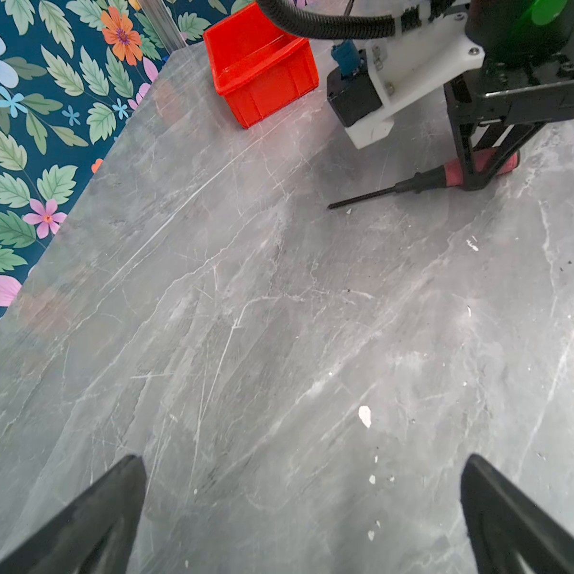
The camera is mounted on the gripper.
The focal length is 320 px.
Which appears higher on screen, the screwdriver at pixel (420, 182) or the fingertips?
The screwdriver at pixel (420, 182).
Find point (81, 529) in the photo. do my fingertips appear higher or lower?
Higher.
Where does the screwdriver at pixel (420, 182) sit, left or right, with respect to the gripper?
Right.
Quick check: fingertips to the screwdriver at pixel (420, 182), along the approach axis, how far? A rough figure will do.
Around 23 cm.
